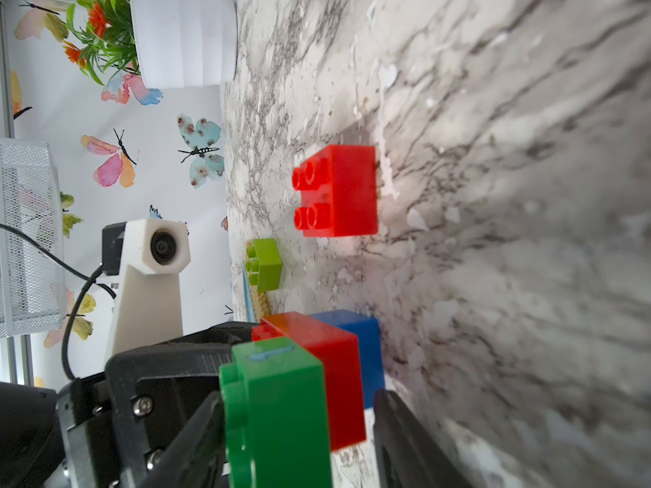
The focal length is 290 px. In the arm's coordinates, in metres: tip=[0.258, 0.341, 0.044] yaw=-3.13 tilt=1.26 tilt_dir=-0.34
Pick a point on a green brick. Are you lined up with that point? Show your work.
Green brick: at (273, 388)
Going straight down, the gripper lands at: (389, 388)
Offset right in the picture ~ 0.020 m (as if seen from straight overhead; perspective puts the point's pixel left of the landing spot)
Offset up in the picture ~ 0.023 m
Picture right, in the arm's axes = (cos(yaw), sin(yaw)) = (cos(-3.13), sin(-3.13)) = (-1.000, -0.012)
Picture up, in the arm's axes = (-sin(yaw), cos(yaw)) = (0.012, -1.000)
Move = offset right * picture right + offset up * picture up = 0.020 * (-1.000, -0.012) + 0.023 * (0.012, -1.000) = (-0.020, -0.023) m
New position = tip + move = (0.258, 0.341) + (-0.020, -0.023) = (0.238, 0.318) m
Distance to move = sqrt((-0.020)**2 + (-0.023)**2) = 0.030 m
Lined up (within 0.02 m)? 0.030 >= 0.02, so no
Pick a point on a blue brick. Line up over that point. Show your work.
Blue brick: at (364, 326)
Going straight down, the gripper lands at: (389, 388)
Offset right in the picture ~ -0.010 m
Offset up in the picture ~ 0.020 m
Picture right, in the arm's axes = (cos(yaw), sin(yaw)) = (cos(-3.13), sin(-3.13)) = (-1.000, -0.012)
Picture up, in the arm's axes = (-sin(yaw), cos(yaw)) = (0.012, -1.000)
Move = offset right * picture right + offset up * picture up = -0.010 * (-1.000, -0.012) + 0.020 * (0.012, -1.000) = (0.010, -0.020) m
New position = tip + move = (0.258, 0.341) + (0.010, -0.020) = (0.268, 0.321) m
Distance to move = sqrt(0.010**2 + (-0.020)**2) = 0.022 m
Lined up before the move (within 0.02 m)? 0.022 >= 0.02, so no
